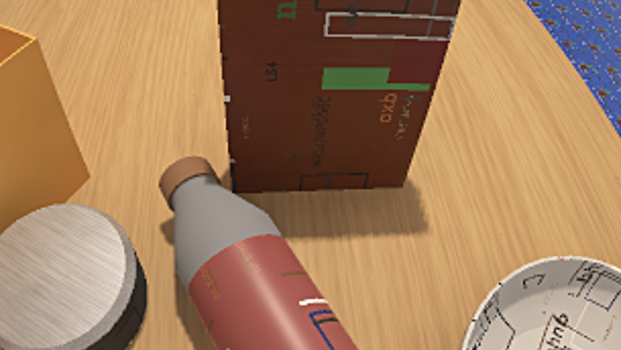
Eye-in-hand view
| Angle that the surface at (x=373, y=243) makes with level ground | 0 degrees |
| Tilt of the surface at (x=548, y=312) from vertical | 60 degrees |
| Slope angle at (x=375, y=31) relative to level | 90 degrees |
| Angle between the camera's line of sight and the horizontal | 50 degrees |
